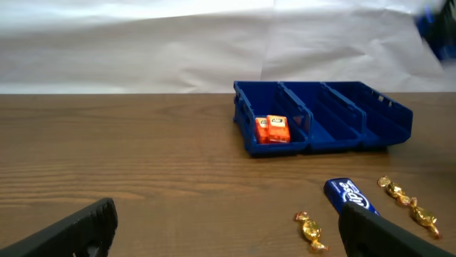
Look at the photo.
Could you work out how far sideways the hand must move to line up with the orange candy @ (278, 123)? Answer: 0.077 metres to the right
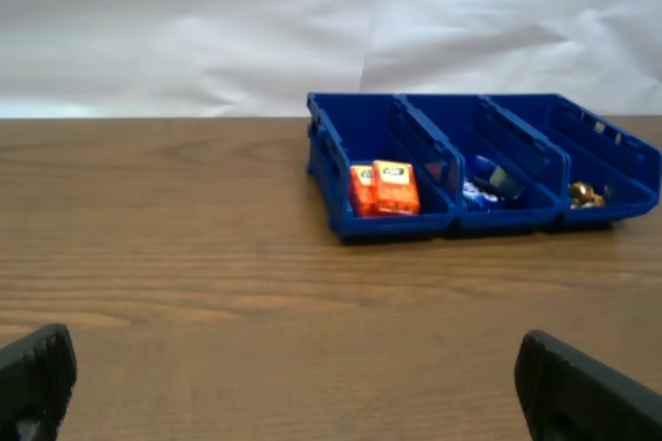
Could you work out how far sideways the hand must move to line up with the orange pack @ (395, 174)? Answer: 0.077 metres to the right
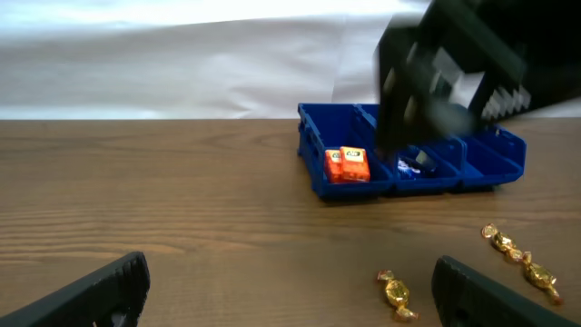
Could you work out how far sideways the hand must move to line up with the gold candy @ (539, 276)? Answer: 0.249 metres to the right
